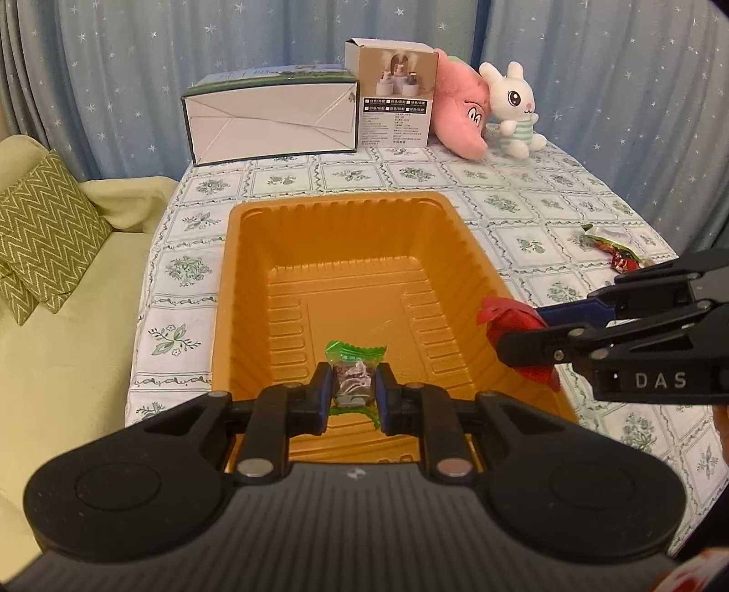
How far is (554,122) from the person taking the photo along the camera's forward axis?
768 millimetres

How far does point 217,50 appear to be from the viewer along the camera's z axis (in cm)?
65.4

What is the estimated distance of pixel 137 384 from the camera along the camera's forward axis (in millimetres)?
236

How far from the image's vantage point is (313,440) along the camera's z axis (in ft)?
0.73

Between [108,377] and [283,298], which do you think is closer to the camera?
[283,298]

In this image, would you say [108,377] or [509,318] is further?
[108,377]

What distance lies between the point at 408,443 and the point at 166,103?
1.03 meters

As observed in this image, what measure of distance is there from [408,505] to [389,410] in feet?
0.15

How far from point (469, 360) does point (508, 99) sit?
1.621 feet

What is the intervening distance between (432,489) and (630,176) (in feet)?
4.21

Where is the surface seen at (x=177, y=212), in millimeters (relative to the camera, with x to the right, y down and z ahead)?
(-237, -101, 401)

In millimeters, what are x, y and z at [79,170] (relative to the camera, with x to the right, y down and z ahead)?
(-1006, -430, 874)

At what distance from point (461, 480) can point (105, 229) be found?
3.855 ft

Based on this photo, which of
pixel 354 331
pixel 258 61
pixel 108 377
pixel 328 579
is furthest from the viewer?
pixel 258 61

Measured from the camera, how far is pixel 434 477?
0.06 metres

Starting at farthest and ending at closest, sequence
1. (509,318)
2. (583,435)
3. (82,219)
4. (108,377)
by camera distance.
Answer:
(82,219)
(108,377)
(509,318)
(583,435)

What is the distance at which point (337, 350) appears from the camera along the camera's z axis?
0.508 ft

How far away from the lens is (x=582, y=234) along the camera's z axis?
0.42 m

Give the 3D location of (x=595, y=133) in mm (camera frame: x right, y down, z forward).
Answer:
(714, -462, 750)

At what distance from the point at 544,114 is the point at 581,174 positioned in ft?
1.04

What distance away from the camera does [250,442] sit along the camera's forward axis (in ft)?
0.22

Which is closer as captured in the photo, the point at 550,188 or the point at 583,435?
the point at 583,435

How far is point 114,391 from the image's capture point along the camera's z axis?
57.5 centimetres
